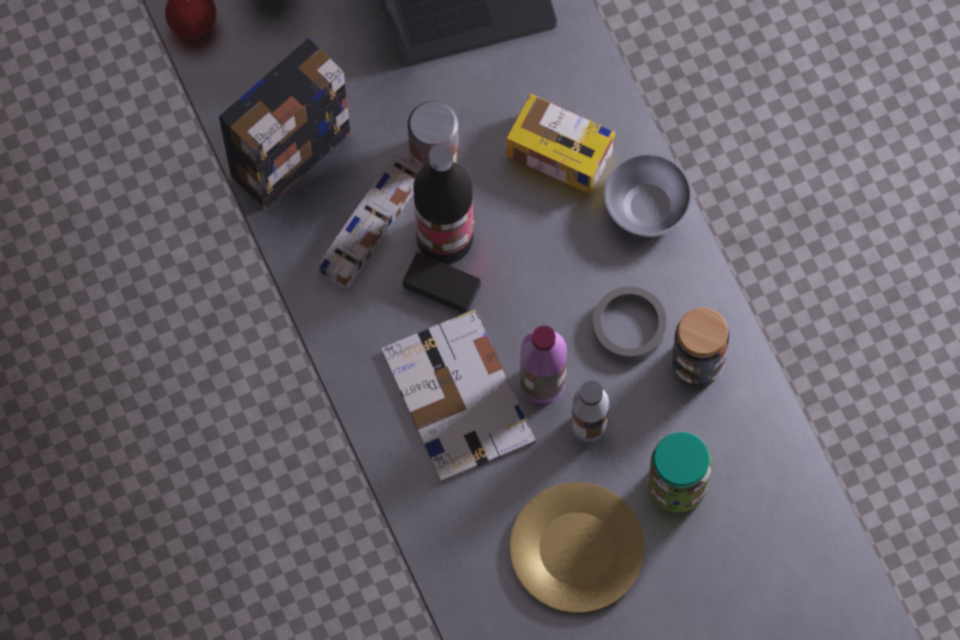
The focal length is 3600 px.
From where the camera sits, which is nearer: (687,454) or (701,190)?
(687,454)

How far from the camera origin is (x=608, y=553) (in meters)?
4.645

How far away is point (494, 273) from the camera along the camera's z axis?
477.3cm

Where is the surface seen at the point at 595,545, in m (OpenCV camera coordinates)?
(0.149, 0.291, 4.649)

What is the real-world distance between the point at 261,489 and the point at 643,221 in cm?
103.6

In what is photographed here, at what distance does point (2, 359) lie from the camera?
18.511ft

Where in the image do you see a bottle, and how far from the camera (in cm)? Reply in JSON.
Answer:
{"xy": [589, 411], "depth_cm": 458.9}

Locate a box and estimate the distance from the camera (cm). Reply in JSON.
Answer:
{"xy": [285, 123], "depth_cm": 461.4}

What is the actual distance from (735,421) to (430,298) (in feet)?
1.423

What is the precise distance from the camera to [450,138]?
4.706 meters

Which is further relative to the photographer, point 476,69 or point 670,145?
point 670,145

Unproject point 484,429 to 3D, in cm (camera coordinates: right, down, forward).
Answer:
(0.6, 14.3, 469.3)

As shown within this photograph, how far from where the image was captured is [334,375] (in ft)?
15.516

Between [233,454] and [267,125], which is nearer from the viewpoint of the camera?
[267,125]

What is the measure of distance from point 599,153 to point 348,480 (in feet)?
3.312

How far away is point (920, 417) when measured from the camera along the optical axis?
5.601m

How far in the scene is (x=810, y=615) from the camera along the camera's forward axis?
4621 mm

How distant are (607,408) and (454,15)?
0.622 meters

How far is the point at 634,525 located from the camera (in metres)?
4.647
